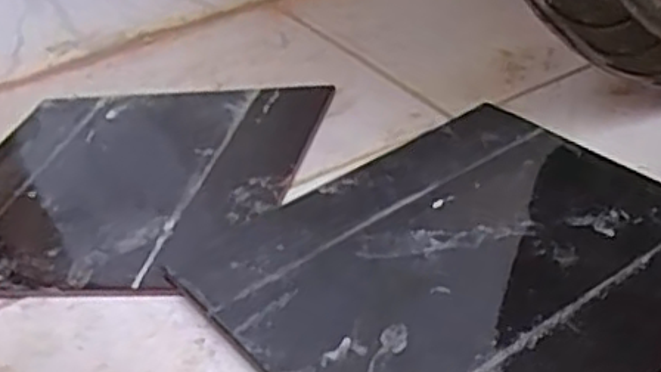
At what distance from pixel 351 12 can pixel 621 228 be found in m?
0.511

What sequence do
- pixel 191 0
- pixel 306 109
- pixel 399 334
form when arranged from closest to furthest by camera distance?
pixel 399 334, pixel 306 109, pixel 191 0

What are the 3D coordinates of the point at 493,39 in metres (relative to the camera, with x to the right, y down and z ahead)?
(0.164, -0.145, 0.856)

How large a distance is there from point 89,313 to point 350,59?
39.8 centimetres

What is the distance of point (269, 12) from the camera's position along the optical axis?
3.312 ft

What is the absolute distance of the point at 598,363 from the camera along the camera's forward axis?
1.442ft

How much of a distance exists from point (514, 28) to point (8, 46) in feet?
1.659

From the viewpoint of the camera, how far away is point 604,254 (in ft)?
1.705

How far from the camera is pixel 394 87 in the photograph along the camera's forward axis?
79.6 centimetres

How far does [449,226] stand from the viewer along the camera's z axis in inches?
22.26

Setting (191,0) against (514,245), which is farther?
(191,0)

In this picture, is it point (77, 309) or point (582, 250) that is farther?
point (77, 309)

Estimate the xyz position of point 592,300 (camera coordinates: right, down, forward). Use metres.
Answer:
(0.156, 0.068, 0.487)

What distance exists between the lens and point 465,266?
533 mm

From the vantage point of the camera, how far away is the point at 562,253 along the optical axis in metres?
0.527

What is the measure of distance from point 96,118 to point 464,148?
1.248 ft

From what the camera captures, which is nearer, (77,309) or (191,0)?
(77,309)

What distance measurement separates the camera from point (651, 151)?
2.033 ft

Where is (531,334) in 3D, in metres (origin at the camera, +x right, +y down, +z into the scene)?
(0.115, 0.084, 0.469)

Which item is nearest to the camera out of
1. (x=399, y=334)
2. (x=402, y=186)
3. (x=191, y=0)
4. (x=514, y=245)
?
(x=399, y=334)

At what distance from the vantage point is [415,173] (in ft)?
2.068

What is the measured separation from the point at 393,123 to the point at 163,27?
0.363m

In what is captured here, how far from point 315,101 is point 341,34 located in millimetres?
153
